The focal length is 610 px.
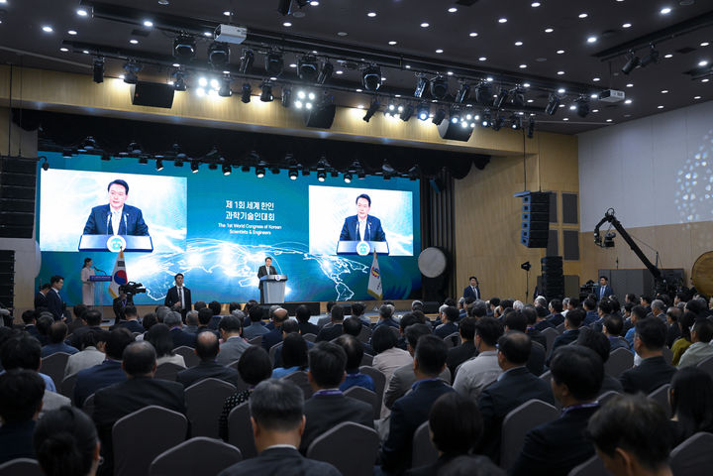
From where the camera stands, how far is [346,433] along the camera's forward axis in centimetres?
260

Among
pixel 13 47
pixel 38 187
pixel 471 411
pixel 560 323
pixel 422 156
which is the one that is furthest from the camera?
pixel 422 156

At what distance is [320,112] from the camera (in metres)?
13.1

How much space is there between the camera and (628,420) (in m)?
1.54

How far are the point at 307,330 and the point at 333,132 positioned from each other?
23.8 feet

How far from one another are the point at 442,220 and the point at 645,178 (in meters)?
5.61

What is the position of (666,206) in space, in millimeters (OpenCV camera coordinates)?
(7700, -774, 15125)

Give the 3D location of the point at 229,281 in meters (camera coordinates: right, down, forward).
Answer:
(-3.25, 1.10, 15.57)

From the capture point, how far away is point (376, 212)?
57.3 ft

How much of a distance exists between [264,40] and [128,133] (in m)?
4.47

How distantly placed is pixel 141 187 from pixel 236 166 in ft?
7.70

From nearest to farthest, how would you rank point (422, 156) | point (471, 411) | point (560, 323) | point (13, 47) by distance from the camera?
1. point (471, 411)
2. point (560, 323)
3. point (13, 47)
4. point (422, 156)

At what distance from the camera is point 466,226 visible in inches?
687

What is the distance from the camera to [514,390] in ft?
10.5

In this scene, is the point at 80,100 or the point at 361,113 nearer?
the point at 80,100

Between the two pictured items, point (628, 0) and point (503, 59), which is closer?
point (628, 0)

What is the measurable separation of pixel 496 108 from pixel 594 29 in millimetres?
2446

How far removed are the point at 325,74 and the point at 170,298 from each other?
5.41 meters

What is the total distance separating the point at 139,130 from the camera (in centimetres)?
1295

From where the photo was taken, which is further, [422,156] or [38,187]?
[422,156]

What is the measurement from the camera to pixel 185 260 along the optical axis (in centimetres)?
1506

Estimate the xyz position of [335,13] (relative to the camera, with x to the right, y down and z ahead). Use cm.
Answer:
(-32, -342, 929)

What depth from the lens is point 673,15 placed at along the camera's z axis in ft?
31.3
